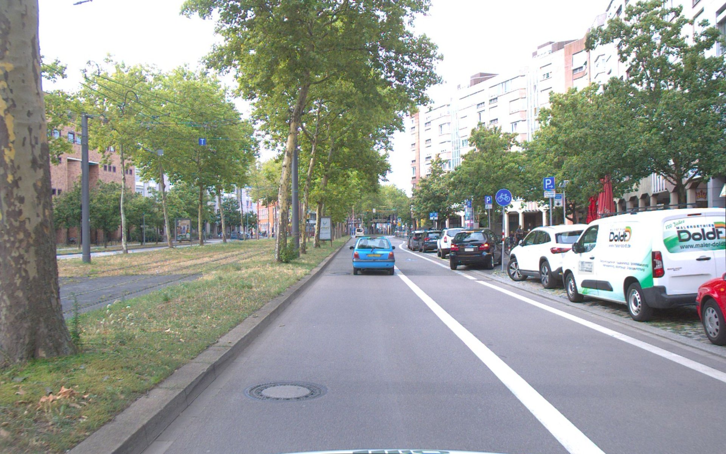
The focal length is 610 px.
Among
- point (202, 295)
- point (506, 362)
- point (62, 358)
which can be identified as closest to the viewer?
point (62, 358)

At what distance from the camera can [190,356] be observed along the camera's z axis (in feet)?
21.0

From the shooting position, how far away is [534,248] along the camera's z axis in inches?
696

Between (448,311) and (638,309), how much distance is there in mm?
3414

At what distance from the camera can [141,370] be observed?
18.6ft

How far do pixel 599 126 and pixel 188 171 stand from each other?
39.1 meters

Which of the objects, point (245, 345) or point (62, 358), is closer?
point (62, 358)

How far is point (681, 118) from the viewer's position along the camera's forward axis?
66.7 feet

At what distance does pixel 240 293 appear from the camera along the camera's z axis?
13.0 metres

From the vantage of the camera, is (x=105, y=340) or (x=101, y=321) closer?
(x=105, y=340)

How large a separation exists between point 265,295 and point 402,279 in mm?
8087

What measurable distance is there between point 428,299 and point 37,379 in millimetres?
9631

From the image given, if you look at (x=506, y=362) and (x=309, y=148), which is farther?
(x=309, y=148)

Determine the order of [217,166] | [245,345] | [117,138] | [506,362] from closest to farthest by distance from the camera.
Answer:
1. [506,362]
2. [245,345]
3. [117,138]
4. [217,166]

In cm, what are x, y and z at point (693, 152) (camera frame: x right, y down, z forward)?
(1026, -214, 1930)

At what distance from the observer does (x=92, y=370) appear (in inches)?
218

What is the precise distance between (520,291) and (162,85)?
41.4 m

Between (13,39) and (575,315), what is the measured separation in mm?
9623

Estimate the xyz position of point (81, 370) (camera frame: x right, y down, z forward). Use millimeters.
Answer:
(-2605, 1273, 5525)

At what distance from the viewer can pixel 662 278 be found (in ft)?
32.6

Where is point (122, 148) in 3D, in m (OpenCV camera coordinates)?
(-16.42, -4.72, 40.71)

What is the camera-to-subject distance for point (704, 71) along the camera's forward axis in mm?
21150

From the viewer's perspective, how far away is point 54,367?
553cm
